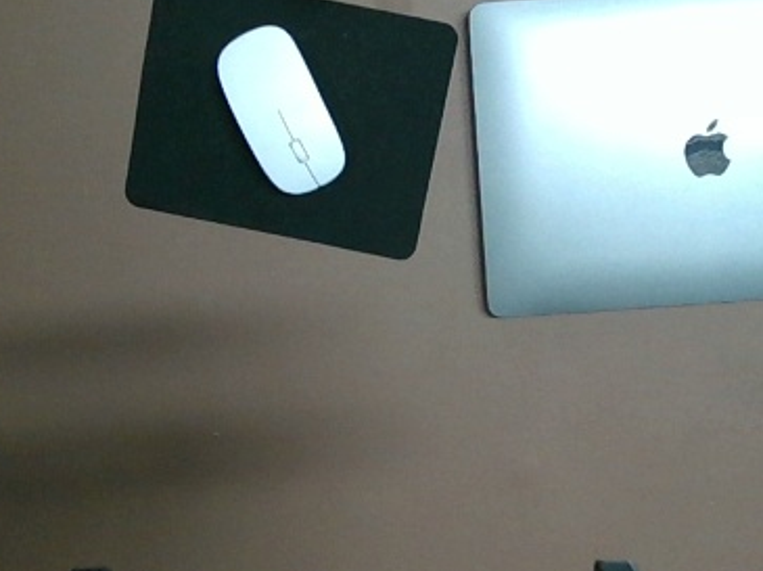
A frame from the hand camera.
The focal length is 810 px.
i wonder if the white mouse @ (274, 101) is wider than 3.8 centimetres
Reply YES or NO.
YES
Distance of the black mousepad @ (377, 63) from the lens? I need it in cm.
54.3 centimetres
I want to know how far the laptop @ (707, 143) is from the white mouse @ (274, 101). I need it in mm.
287 millimetres
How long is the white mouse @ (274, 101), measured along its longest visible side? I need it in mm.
110 millimetres
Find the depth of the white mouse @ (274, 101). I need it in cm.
52.7 centimetres
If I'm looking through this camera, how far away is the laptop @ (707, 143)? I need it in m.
0.538 metres
